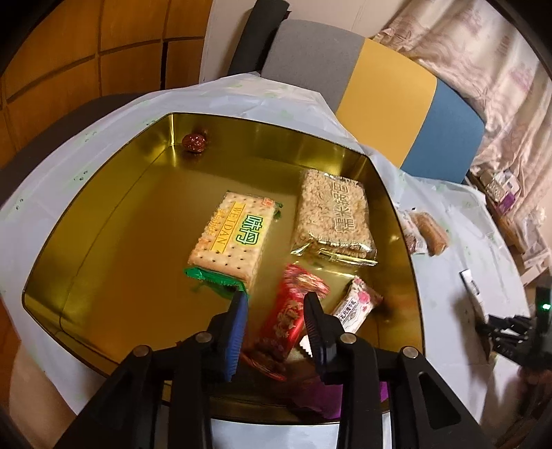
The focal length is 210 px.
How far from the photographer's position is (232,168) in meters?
0.254

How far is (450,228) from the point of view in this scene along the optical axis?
12.68 inches

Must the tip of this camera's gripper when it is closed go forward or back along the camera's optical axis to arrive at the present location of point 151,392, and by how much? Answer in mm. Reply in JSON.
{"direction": "back", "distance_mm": 78}

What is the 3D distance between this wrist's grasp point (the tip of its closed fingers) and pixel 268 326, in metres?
0.022

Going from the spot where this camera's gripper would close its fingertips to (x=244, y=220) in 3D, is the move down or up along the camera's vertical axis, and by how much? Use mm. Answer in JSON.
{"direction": "up", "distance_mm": 52}

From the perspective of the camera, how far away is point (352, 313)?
0.147 meters

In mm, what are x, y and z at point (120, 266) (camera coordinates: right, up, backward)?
(-133, -22, -148)

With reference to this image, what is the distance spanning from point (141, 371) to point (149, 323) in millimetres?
89

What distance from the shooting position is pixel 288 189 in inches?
9.74

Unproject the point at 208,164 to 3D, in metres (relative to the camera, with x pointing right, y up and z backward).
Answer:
(-0.084, 0.098, -0.250)

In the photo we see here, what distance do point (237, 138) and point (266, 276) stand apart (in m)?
0.189

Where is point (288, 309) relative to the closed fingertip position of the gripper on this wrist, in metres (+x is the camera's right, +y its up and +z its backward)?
(0.010, -0.011, -0.005)

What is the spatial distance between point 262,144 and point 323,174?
0.310 ft

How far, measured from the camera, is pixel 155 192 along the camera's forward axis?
204 mm

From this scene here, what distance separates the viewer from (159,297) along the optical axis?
145 mm

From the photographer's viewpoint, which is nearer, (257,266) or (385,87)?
(257,266)

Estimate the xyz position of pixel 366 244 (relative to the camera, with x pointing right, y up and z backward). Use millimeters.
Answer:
(84, -3, -180)

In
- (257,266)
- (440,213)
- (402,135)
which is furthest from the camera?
(402,135)

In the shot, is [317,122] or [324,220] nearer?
[324,220]

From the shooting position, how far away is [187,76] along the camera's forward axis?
90.9cm

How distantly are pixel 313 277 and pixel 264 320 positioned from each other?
1.98 inches

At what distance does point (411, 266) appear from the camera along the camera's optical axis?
14.4cm

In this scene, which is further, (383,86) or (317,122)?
(383,86)

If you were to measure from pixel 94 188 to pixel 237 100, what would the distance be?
0.383 meters

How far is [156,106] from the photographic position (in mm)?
345

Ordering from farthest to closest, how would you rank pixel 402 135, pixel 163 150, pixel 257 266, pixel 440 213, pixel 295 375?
pixel 402 135, pixel 440 213, pixel 163 150, pixel 257 266, pixel 295 375

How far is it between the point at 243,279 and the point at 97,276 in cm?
13.3
